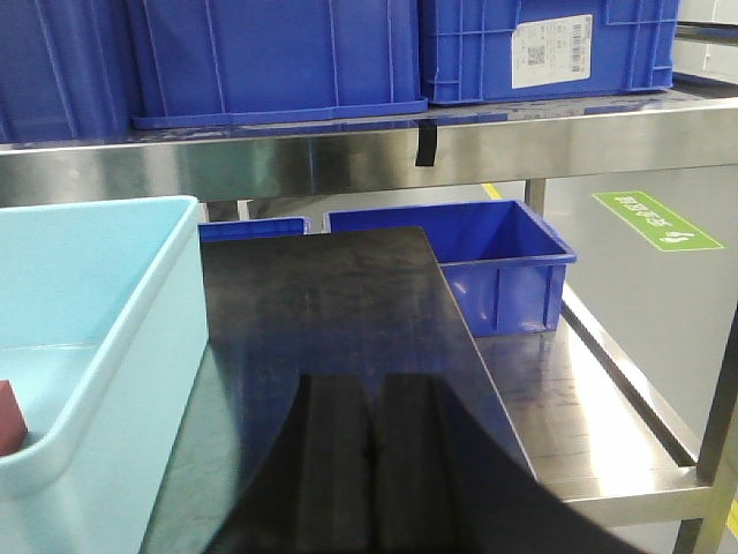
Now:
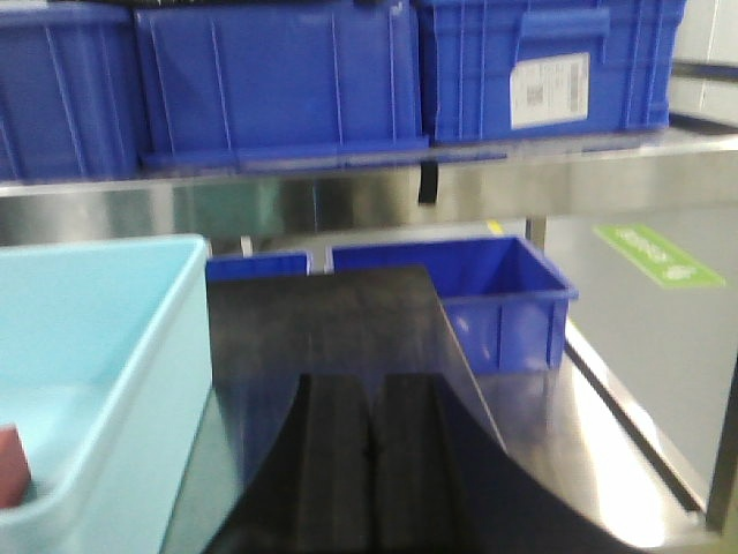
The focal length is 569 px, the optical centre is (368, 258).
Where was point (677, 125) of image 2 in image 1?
[680, 87]
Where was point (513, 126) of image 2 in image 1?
[514, 88]
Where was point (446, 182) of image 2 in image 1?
[445, 145]
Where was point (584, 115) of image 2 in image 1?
[586, 77]
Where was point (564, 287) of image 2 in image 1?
[562, 251]
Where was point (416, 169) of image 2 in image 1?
[415, 131]
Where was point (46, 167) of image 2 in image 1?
[38, 126]
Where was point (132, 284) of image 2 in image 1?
[127, 243]
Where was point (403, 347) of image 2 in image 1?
[399, 308]
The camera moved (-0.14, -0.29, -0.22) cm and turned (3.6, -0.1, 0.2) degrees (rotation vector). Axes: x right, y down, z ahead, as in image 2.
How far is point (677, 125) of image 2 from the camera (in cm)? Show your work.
Match in image 1: (680, 87)
Lens distortion: small
Corrected for the turn = (680, 87) rotated by (-3.6, 0.1, -0.2) degrees = (676, 124)
Shift in x = 676 - 677 = -1 px, too small to triangulate
Estimated depth ≈ 75.2 cm
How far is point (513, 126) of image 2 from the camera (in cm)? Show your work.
Match in image 1: (514, 88)
Lens distortion: small
Corrected for the turn = (514, 88) rotated by (-3.6, 0.1, -0.2) degrees = (512, 126)
Shift in x = 512 - 513 = -1 px, too small to triangulate
Estimated depth ≈ 72.4 cm
